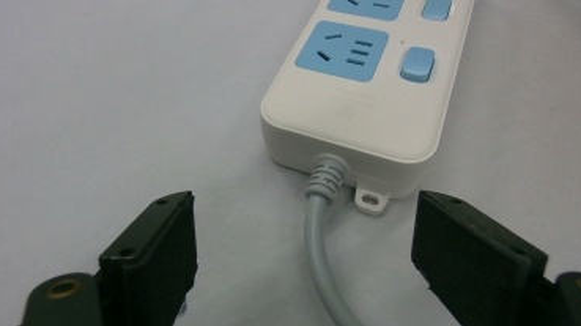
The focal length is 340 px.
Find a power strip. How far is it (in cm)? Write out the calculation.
Pixel: (370, 87)
Edge pixels: (297, 38), (443, 120)
Size in the image = sqrt((443 - 297)**2 + (120 - 38)**2) = 167 px
Actual size ~ 7.4 cm
Depth = focal length * actual size / size in the image = 340 * 7.4 / 167 = 15.1 cm
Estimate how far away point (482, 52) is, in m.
0.186
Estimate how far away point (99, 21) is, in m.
0.229
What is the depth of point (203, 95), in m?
0.186
